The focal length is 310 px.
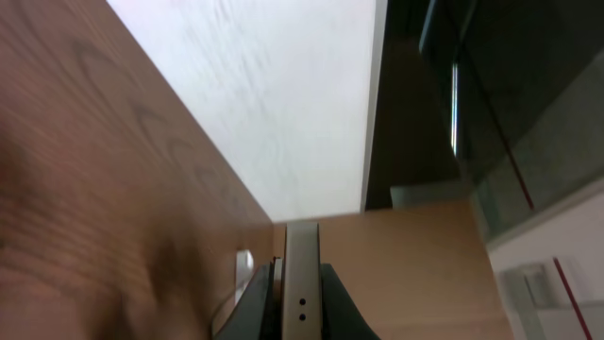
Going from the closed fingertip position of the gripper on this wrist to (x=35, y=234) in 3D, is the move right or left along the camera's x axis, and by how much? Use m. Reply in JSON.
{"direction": "left", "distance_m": 0.238}

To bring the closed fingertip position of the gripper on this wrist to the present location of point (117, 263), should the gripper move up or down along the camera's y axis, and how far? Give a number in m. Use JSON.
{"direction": "down", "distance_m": 0.079}

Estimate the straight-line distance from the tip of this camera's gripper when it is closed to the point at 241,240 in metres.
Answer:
0.792

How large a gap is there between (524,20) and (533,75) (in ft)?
1.464

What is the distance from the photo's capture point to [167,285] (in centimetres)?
46.6

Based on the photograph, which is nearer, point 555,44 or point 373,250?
point 373,250

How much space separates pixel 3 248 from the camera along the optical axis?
9.59 inches

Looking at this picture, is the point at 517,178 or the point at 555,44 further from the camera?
the point at 517,178

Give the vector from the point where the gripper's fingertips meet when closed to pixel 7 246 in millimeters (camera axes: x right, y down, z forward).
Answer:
(-240, 28, 152)

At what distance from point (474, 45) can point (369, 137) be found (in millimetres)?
2921

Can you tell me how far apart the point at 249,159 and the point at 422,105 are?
3.318ft

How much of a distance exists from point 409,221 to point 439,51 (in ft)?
9.741

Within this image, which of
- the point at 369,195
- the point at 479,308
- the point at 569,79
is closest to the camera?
the point at 479,308

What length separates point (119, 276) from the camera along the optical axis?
0.366 meters

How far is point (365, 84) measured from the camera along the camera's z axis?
1.877ft

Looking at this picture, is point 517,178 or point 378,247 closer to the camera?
point 378,247

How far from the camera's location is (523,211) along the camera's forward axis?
2.622 metres

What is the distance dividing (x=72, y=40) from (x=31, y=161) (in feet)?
0.493

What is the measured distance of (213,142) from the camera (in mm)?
723

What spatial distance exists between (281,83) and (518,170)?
9.332 ft

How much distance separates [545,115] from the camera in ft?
7.726

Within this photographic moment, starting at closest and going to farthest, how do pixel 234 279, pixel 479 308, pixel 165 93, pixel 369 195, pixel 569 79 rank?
pixel 165 93
pixel 234 279
pixel 479 308
pixel 369 195
pixel 569 79

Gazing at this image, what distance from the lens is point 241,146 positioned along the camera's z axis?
746 mm

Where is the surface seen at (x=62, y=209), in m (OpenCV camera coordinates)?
(-0.240, 0.039, 0.301)

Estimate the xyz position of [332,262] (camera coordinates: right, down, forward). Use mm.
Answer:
(107, 342, 1144)

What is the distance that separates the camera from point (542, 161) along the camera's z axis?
2423 mm

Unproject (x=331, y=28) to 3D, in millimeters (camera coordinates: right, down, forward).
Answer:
(42, -214, 462)
